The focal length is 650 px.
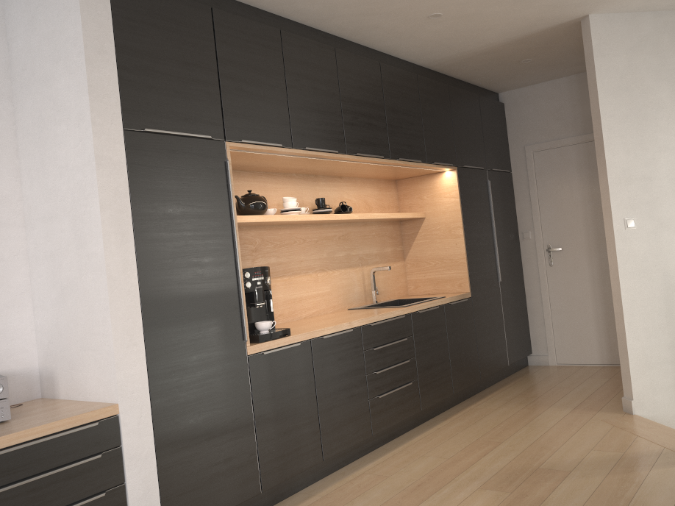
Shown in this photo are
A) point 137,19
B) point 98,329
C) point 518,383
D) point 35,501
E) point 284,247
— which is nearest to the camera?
point 35,501

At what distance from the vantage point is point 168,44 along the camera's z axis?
307 cm

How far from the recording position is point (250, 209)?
3.97 metres

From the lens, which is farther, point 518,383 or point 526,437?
point 518,383

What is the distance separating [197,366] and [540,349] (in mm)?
4209

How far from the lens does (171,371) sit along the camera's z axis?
2927mm

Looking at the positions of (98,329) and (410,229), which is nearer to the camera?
(98,329)

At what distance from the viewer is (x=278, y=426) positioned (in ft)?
11.3

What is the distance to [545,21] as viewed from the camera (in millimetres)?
4397

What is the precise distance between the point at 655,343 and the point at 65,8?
4.00 metres

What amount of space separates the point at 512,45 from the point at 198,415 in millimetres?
3556

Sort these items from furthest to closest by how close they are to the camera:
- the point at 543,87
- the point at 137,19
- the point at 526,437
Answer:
the point at 543,87
the point at 526,437
the point at 137,19

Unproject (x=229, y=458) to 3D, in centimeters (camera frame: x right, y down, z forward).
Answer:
(-52, 98, 315)

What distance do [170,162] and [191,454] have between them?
1337 mm

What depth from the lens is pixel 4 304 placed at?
296 cm

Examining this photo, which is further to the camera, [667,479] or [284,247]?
[284,247]

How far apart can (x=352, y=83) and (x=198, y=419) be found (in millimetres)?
2378

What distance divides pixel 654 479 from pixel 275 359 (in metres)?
1.98

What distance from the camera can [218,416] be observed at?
312 cm

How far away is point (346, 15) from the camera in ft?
12.8

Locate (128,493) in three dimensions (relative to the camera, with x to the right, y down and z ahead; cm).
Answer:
(-85, 98, 270)

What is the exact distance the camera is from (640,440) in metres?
3.80

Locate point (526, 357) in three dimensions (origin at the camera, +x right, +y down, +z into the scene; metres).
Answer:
(1.85, 1.02, 6.36)
